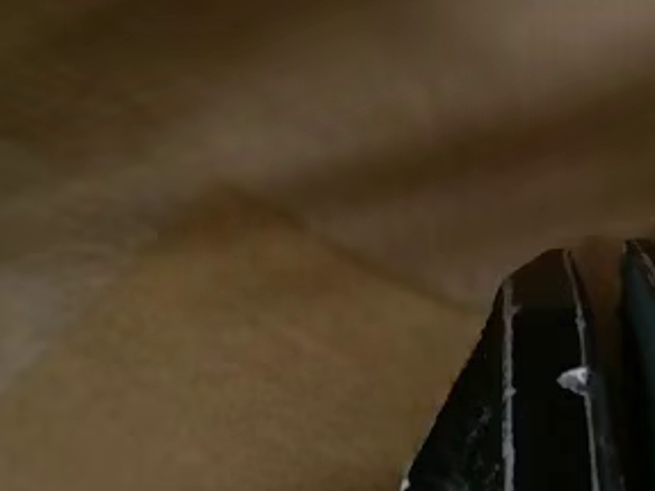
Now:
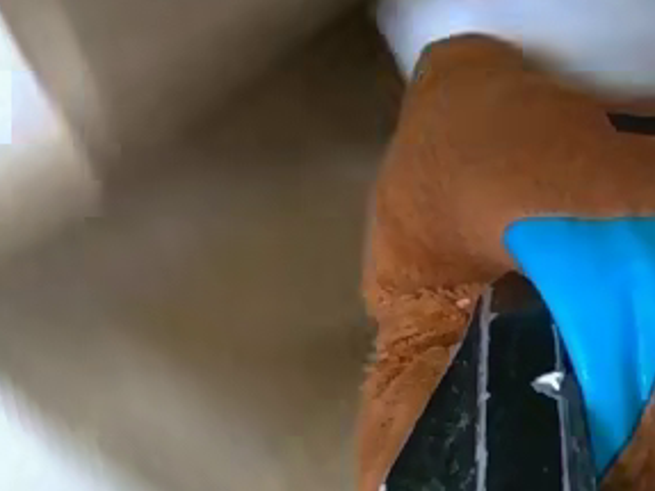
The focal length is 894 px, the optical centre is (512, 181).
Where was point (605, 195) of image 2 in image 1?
out of view
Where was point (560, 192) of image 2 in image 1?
out of view
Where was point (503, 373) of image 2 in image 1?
on the gripper
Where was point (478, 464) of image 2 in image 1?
on the gripper
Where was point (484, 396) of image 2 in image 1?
on the gripper
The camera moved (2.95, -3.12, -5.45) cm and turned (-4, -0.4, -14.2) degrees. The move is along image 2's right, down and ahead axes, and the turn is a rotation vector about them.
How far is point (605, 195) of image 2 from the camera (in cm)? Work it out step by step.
In image 1: out of view, so can't triangulate
Depth by eye ≈ 9.0 cm
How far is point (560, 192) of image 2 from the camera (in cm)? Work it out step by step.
In image 1: out of view, so can't triangulate
Depth by eye ≈ 9.1 cm
